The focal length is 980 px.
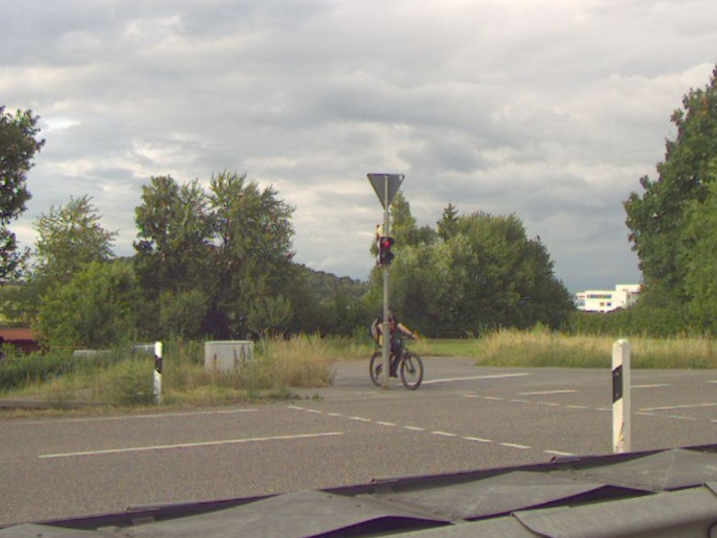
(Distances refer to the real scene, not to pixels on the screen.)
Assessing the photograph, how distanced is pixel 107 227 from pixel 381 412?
2457 inches

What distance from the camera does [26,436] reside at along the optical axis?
10871 millimetres

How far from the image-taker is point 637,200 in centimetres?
4294

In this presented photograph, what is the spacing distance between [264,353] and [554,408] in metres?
9.16

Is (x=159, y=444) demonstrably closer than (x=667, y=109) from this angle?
Yes

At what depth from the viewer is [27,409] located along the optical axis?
13.8m

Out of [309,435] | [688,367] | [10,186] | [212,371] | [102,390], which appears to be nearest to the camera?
[309,435]

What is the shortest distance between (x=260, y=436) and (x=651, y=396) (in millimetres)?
7986

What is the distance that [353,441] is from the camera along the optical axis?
10385 mm

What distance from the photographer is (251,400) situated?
1569 centimetres

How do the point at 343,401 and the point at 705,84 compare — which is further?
the point at 705,84

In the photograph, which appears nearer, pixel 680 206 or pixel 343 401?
pixel 343 401

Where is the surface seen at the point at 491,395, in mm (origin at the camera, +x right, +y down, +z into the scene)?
(2163, 2035, 16867)

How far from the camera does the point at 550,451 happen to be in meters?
10.1

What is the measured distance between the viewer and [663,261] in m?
42.4

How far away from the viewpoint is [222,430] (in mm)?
11545

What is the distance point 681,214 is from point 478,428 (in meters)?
30.5

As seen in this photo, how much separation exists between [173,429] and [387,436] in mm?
2566

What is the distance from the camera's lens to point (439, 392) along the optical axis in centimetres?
1749

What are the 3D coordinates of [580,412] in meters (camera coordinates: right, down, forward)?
(2.91, 1.86, 13.66)

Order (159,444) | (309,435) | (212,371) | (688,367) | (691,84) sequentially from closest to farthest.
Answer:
(159,444), (309,435), (212,371), (688,367), (691,84)

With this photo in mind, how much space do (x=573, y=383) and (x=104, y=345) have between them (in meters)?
15.9

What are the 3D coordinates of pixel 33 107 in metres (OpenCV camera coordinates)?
(-5.64, -2.69, 16.41)
